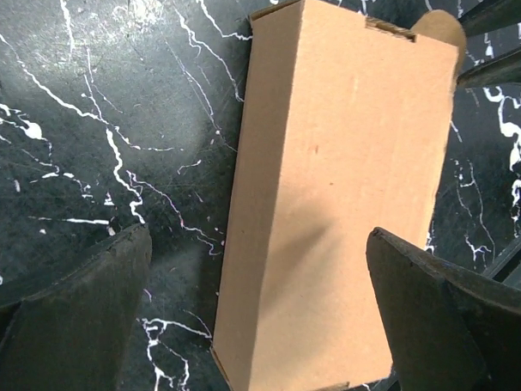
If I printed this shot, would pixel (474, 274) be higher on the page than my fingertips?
no
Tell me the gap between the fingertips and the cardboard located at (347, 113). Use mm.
62
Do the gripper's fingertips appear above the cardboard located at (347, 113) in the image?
no
